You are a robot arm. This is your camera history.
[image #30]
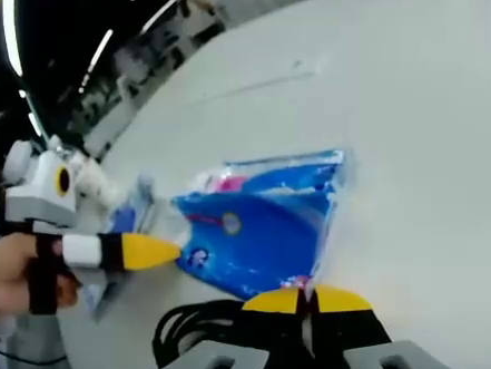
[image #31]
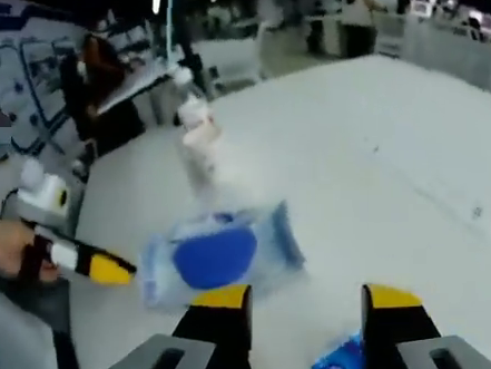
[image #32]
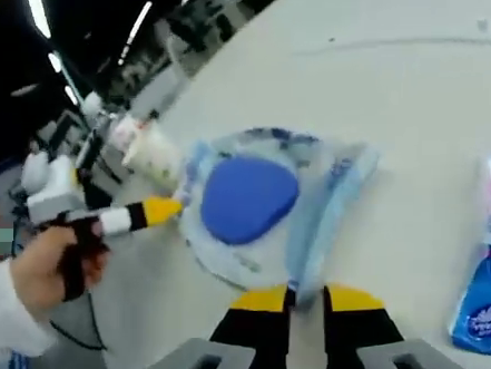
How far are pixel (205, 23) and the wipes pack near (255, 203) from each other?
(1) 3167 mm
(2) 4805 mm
(2)

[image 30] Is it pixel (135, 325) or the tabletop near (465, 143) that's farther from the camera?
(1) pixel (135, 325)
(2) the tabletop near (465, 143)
(1)

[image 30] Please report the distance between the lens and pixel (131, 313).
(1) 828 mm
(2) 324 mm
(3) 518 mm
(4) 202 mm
(4)

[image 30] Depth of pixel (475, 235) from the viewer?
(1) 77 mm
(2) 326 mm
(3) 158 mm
(1)

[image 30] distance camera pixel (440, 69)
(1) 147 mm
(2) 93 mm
(1)

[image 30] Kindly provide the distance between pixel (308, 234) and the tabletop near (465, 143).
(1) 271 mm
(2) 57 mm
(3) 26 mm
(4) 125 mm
(4)

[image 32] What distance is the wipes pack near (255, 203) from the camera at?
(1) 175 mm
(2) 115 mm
(1)

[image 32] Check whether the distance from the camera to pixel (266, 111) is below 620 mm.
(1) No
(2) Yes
(2)

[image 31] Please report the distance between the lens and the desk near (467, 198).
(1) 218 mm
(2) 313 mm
(1)

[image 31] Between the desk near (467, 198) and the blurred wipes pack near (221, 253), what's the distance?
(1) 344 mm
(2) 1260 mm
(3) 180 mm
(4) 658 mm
(1)

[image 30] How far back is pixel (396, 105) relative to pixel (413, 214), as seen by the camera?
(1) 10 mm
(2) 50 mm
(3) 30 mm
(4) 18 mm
(2)

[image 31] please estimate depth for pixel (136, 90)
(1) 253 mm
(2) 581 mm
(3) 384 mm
(2)

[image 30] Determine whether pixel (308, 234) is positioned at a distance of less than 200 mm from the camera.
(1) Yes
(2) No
(1)

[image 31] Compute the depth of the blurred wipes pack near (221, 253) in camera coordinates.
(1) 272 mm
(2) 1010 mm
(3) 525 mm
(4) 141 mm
(1)

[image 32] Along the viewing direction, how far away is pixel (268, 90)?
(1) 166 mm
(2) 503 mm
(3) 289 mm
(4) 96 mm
(3)

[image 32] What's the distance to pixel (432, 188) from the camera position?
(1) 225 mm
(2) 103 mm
(2)

